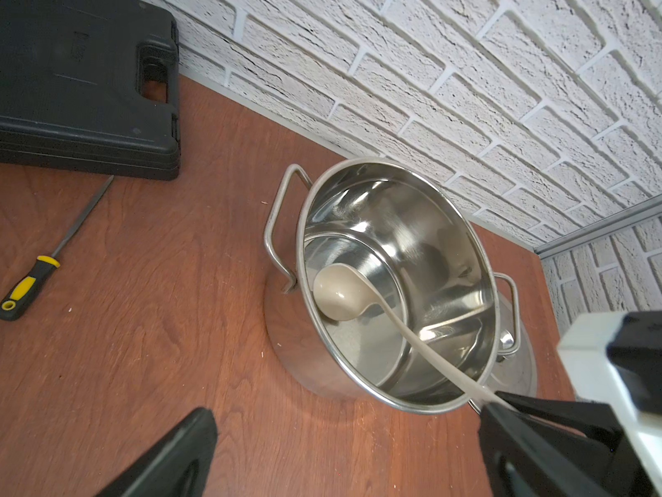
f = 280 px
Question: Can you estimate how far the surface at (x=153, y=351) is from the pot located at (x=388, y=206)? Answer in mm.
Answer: approximately 329 mm

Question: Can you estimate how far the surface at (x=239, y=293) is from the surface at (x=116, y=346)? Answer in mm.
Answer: approximately 131 mm

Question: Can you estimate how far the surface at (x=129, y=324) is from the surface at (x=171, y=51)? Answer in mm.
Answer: approximately 340 mm

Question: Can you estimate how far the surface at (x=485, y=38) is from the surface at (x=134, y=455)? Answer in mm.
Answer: approximately 636 mm

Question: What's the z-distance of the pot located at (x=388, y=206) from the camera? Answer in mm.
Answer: approximately 396 mm

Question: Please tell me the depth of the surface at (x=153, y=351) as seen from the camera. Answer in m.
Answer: approximately 0.314 m

